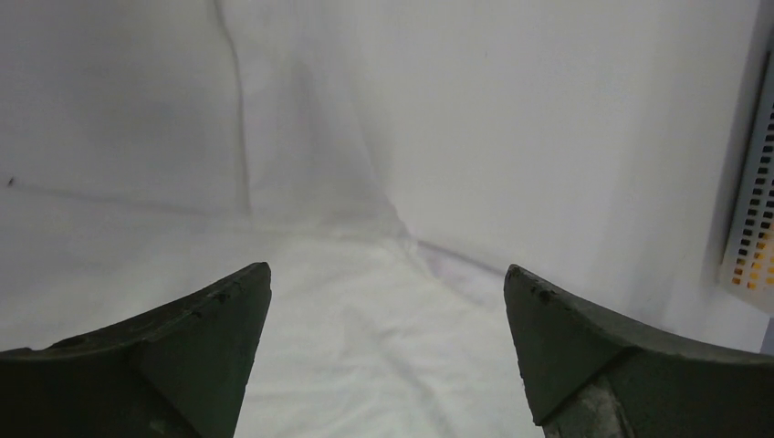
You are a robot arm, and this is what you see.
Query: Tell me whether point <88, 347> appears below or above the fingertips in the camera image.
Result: below
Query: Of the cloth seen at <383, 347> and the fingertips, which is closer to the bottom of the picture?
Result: the cloth seen at <383, 347>
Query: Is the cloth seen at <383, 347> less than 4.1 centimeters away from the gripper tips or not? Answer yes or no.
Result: no
